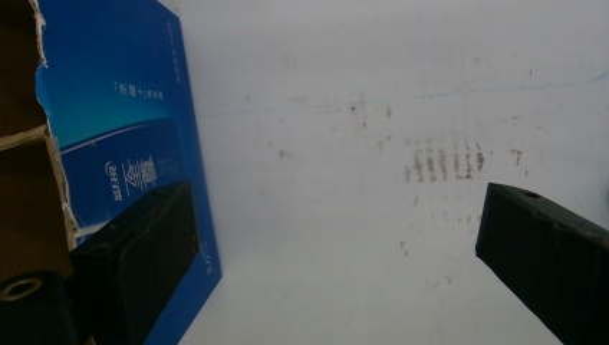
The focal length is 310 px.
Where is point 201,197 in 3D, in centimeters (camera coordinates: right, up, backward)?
(-9.4, -2.3, -28.5)

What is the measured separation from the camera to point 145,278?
69 millimetres

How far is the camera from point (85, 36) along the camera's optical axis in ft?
0.506

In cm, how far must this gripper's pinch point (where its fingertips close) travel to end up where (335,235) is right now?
19.8

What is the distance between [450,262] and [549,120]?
156mm

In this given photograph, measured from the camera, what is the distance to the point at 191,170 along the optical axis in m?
0.267

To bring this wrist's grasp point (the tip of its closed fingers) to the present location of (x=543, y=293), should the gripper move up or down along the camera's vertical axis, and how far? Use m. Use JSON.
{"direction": "down", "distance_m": 0.020}

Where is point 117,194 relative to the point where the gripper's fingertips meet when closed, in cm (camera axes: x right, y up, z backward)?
(-11.0, -0.4, -5.3)

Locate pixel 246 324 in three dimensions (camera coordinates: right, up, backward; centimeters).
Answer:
(-6.2, -15.9, -32.6)

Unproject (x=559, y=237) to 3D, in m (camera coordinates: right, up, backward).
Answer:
(0.054, -0.014, -0.066)

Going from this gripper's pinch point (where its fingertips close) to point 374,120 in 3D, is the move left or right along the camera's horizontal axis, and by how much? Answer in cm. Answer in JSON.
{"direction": "right", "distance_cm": 5.3}

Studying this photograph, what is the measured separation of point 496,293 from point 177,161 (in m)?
0.323

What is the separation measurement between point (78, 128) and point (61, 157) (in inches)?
0.70

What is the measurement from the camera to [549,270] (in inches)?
2.71

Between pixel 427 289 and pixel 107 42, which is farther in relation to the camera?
pixel 427 289

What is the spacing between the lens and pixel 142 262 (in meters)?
0.068

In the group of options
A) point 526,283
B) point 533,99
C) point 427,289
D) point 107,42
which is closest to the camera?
point 526,283

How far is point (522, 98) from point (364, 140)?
142mm

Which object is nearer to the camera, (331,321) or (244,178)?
(244,178)

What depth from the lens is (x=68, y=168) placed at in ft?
0.444

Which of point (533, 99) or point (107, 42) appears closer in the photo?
point (107, 42)

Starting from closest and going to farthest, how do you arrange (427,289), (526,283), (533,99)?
1. (526,283)
2. (533,99)
3. (427,289)

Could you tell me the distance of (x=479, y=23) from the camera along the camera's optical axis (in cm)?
26.3

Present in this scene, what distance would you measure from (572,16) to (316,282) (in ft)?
1.065

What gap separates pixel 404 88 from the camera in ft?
0.903

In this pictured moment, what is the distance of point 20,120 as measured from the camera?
218 mm

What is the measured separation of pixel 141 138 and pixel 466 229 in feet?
0.936
